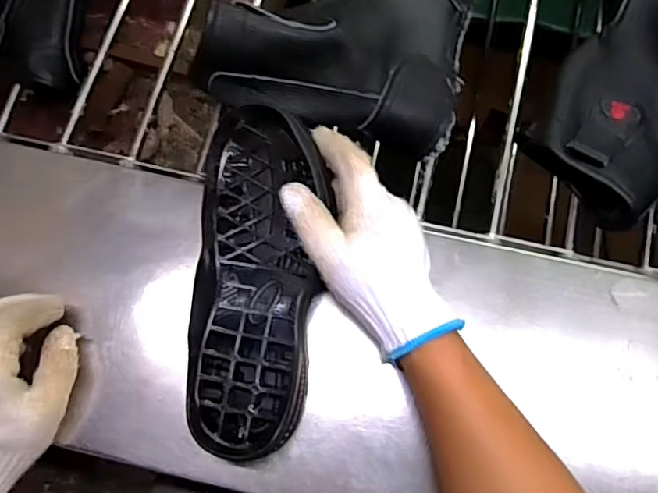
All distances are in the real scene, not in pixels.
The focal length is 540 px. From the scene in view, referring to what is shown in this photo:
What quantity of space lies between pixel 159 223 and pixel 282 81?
0.545ft

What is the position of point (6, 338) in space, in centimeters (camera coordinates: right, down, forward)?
(-22.8, 6.5, 37.8)

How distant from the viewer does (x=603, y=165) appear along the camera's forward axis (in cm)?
45.6

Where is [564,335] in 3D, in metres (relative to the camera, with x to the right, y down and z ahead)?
(0.192, 0.072, 0.441)

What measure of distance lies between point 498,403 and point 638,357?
5.95 inches

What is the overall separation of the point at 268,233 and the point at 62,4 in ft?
1.059

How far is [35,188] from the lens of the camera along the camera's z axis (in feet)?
1.665

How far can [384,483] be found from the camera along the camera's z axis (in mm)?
412

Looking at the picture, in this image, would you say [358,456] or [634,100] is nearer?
[358,456]

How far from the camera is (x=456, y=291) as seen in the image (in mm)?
451

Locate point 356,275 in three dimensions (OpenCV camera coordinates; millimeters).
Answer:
(19, 21, 377)

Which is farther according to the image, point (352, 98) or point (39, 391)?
point (352, 98)

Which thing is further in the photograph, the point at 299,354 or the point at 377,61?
the point at 377,61

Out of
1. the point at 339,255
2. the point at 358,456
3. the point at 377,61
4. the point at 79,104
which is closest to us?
the point at 339,255

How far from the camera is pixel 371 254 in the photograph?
382 mm

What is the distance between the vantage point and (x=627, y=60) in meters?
0.495

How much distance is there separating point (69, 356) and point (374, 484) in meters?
0.254

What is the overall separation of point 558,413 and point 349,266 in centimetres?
20.9

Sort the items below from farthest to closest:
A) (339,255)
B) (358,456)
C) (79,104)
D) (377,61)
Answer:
(79,104) → (377,61) → (358,456) → (339,255)

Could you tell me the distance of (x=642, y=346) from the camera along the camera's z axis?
0.438 meters

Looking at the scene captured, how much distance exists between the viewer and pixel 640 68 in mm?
492

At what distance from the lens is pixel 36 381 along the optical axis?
1.320ft

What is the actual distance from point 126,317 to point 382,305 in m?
0.232
